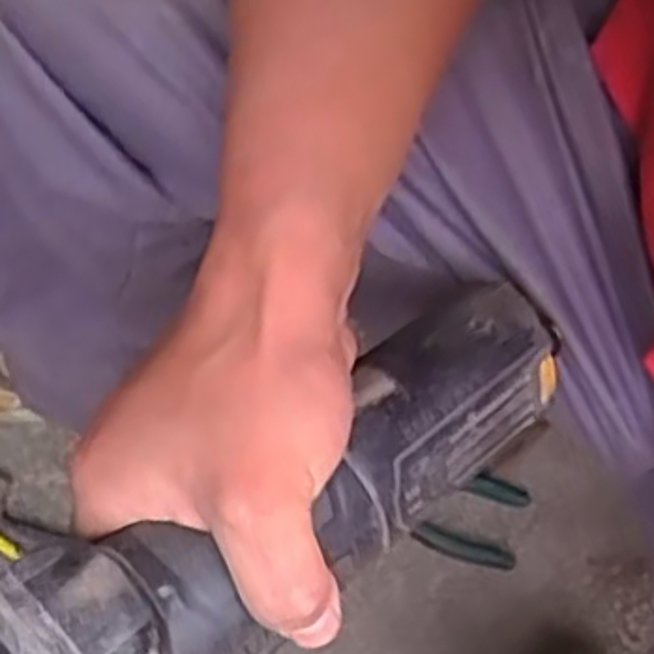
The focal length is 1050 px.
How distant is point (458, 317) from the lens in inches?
14.51

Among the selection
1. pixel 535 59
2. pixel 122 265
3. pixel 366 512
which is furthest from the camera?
pixel 122 265

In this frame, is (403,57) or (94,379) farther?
(94,379)

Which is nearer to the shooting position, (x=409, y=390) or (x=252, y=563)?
(x=252, y=563)

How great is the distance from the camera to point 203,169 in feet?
1.345

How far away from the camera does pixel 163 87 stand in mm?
381

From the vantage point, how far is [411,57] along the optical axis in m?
0.332

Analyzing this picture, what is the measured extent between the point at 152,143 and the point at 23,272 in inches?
7.46

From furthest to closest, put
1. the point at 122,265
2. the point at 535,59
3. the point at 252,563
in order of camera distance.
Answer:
the point at 122,265, the point at 535,59, the point at 252,563

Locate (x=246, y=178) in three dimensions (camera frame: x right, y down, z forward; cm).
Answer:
(-2.4, -4.3, 31.1)

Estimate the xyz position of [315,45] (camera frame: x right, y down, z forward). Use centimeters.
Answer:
(-0.4, -8.2, 31.4)

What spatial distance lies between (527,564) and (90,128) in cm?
50.6

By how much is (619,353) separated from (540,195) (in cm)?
6.9

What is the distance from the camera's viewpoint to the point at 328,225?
1.020 feet

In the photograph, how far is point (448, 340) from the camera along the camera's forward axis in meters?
0.360

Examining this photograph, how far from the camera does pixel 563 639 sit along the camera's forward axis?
2.517ft

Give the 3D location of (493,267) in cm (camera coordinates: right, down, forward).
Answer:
(6.6, -2.3, 42.3)

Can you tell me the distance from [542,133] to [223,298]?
0.168 meters

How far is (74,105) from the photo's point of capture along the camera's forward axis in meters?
0.397

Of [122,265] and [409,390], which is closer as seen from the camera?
[409,390]

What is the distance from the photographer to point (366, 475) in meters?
0.329

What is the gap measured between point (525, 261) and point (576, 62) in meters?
0.077

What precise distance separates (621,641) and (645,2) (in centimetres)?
49.7
